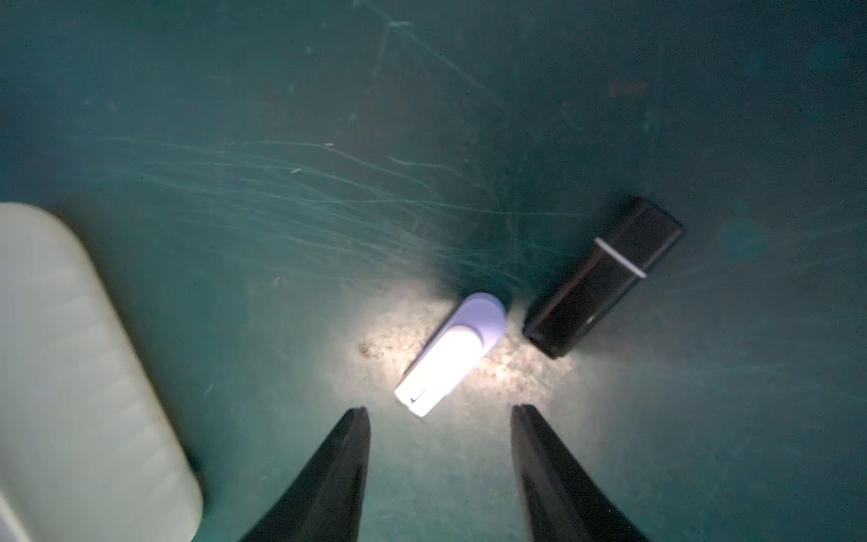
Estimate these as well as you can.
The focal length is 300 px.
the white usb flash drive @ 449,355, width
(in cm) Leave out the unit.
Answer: 2.0
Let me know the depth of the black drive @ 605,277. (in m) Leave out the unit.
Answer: 0.099
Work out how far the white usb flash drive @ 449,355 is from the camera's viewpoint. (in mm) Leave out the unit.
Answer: 121
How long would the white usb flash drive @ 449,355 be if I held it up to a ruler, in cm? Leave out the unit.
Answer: 6.2
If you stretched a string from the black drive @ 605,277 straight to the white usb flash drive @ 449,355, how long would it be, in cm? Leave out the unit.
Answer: 6.2
